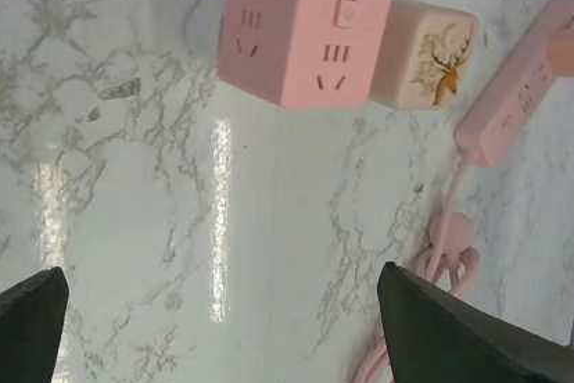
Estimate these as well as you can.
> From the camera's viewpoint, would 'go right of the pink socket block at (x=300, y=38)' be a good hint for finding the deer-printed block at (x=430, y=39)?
Yes.
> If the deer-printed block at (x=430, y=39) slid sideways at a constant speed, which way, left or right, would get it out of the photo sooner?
Right.
